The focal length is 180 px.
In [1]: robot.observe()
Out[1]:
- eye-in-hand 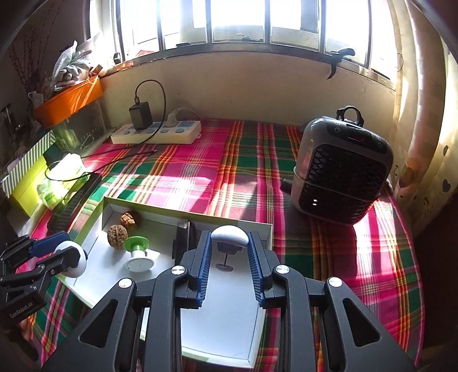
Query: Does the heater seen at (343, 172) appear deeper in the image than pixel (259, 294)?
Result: yes
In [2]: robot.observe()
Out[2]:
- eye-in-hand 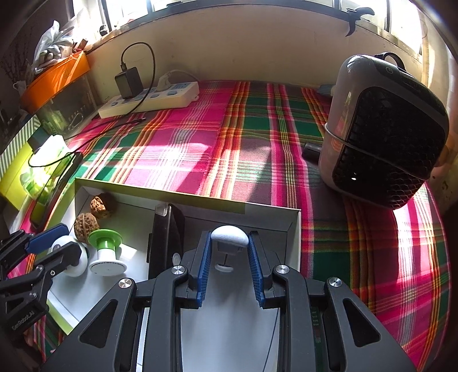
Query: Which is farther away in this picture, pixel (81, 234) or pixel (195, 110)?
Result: pixel (195, 110)
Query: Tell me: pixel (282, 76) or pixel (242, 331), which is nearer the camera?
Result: pixel (242, 331)
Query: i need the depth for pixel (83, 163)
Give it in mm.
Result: 226 mm
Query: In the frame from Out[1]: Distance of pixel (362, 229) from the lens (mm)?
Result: 206 mm
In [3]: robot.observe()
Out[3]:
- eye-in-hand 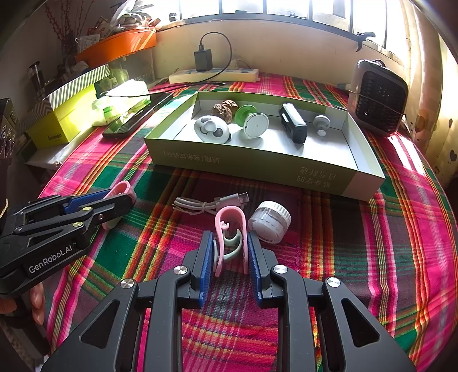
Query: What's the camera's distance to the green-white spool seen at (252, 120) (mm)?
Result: 189 mm
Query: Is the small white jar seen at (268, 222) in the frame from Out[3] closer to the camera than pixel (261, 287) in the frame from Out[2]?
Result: no
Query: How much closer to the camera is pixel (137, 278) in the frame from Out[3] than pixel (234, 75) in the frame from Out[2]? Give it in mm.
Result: 231 mm
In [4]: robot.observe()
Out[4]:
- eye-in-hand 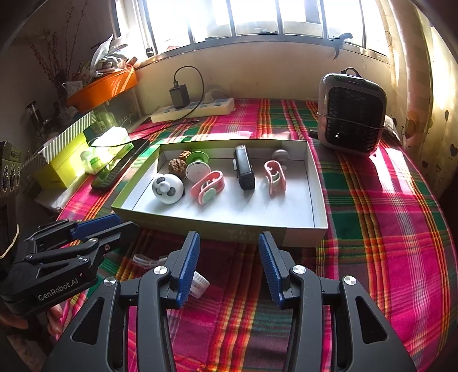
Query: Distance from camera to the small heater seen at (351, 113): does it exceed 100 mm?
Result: yes
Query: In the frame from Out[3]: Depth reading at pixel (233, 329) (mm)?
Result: 88 mm
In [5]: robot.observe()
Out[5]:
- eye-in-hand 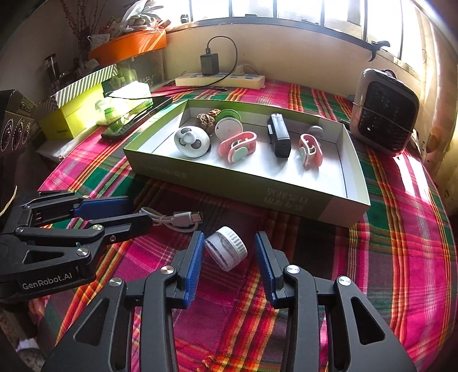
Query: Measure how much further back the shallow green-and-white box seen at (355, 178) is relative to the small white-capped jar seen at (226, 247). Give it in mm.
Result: 36 mm
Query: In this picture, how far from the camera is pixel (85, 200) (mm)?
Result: 116 mm
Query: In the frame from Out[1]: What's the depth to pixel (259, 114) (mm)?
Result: 434 mm
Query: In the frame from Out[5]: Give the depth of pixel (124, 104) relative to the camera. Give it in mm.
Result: 304 mm
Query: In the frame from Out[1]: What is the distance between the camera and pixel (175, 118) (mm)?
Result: 399 mm
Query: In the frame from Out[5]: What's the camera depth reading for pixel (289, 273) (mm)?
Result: 75 mm
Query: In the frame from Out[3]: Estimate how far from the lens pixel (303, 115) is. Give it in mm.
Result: 232 mm
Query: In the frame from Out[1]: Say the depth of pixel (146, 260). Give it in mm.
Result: 165 mm
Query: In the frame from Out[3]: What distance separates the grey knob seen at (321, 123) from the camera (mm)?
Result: 209 mm
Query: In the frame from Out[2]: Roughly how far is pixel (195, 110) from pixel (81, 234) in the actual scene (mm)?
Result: 249 mm
